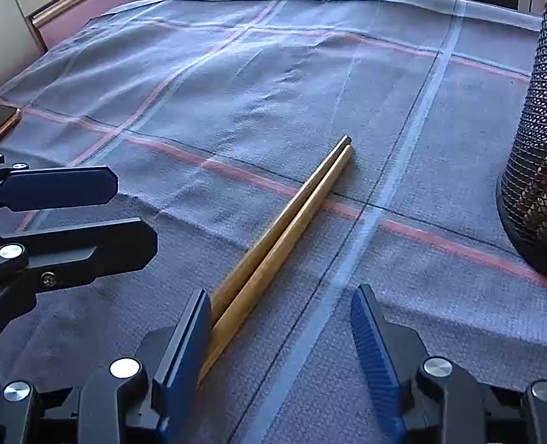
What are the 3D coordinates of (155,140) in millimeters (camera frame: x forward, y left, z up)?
(212, 70, 48)

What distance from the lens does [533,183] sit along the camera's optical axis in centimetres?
11.7

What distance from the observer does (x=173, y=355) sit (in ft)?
0.285

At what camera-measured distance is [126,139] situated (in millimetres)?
220

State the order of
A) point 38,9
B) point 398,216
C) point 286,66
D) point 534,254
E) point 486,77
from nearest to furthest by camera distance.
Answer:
point 534,254 < point 398,216 < point 486,77 < point 286,66 < point 38,9

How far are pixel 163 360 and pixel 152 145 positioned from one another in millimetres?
154

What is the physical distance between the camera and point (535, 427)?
5.3 cm

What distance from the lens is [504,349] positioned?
0.346ft

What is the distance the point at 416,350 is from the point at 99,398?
76mm

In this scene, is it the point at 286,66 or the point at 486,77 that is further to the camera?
the point at 286,66

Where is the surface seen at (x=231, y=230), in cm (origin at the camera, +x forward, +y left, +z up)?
(16.1, 1.8, -0.4)

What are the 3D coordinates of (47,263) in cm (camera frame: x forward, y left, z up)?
(9.5, 6.6, -1.3)

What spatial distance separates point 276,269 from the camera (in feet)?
0.467

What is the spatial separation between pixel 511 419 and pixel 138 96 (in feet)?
0.906

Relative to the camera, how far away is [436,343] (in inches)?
4.49

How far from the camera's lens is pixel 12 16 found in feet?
1.279

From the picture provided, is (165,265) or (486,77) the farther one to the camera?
(486,77)

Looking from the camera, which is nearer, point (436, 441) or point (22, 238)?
point (436, 441)

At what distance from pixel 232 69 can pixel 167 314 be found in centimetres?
18.0

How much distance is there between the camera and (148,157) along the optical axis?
203mm

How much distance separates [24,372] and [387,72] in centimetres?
26.1

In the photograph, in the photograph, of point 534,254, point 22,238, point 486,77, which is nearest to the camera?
point 22,238

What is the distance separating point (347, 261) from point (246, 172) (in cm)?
6.9
